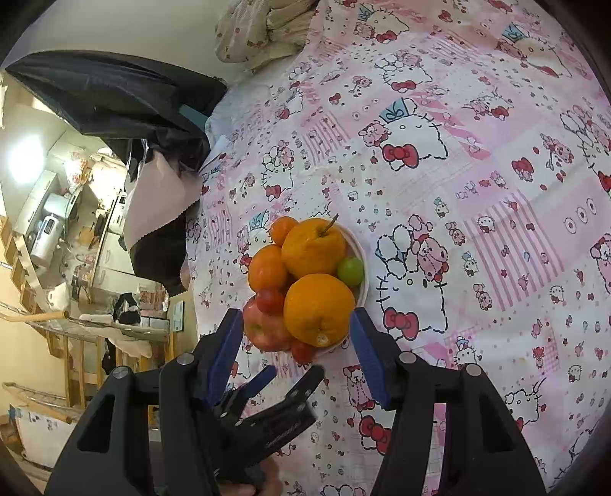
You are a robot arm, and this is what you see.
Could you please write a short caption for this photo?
A robotic gripper reaches toward a bowl of fruit on a pink and white cartoon-cat cloth.
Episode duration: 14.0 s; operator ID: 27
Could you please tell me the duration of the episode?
14.0 s
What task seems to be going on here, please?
The gripper seems to be picking up fruit from, or placing it into, a bowl.
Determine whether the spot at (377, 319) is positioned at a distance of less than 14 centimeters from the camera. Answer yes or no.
no
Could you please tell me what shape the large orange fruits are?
They are roughly round, like spheres.
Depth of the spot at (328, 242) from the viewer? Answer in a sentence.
The estimated depth of the spot at (328, 242) from the camera is 25.4 centimeters.
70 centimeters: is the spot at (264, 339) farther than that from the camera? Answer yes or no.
no
